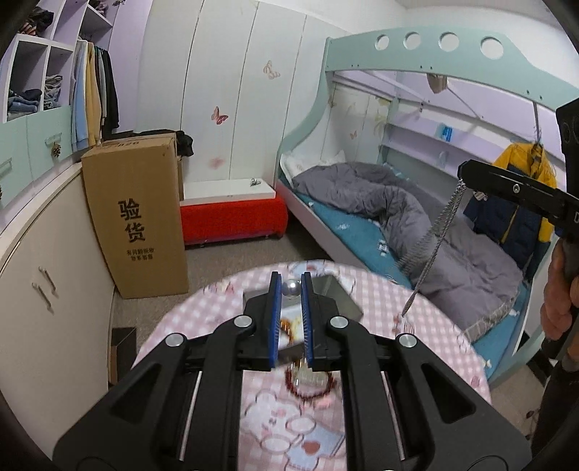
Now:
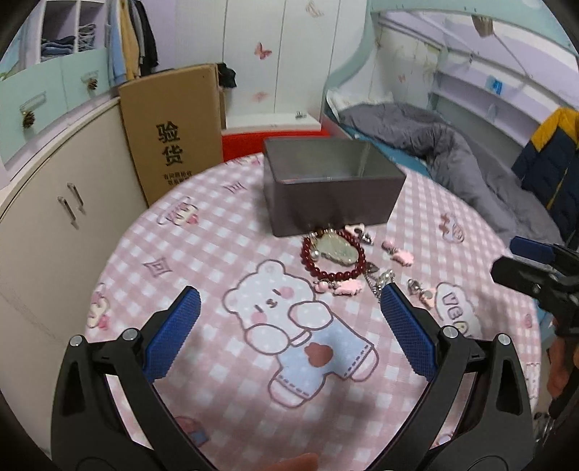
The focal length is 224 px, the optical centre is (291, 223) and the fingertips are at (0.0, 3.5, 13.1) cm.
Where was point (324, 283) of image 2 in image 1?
[306, 404]
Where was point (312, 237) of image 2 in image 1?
[292, 369]
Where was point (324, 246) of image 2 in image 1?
[301, 375]
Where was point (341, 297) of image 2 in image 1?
[320, 410]
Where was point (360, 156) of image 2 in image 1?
[323, 285]
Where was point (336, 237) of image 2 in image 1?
[309, 369]
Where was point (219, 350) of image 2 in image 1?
[246, 457]
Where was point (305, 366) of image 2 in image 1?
[304, 455]
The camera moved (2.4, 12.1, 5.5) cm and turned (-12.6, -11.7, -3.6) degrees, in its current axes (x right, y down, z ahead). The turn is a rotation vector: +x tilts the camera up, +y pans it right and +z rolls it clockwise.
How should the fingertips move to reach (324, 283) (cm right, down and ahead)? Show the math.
Same point in image 1: (306, 404)
Lens distortion: too large to triangulate
Estimated depth ~ 18.4 cm
Right of the camera ~ 2.8 cm
Down from the camera ~ 5.1 cm
Offset = (right, down, depth) - fingertips = (2.8, 5.1, 18.4) - (0.0, 3.5, 13.1) = (2.8, 1.6, 5.3) cm
Between the fingers? no
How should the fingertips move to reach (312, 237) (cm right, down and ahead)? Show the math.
Same point in image 1: (292, 369)
Lens distortion: too large to triangulate
Estimated depth ~ 22.4 cm
Right of the camera = (x - centre x) * depth / focal length = (312 - 291) * 22.4 / 224 = 2.1 cm
Down from the camera = (y - centre y) * depth / focal length = (237 - 223) * 22.4 / 224 = 1.4 cm
Offset = (right, down, depth) - fingertips = (2.1, 1.4, 22.4) - (0.0, 3.5, 13.1) = (2.1, -2.1, 9.3) cm
Between the fingers? no
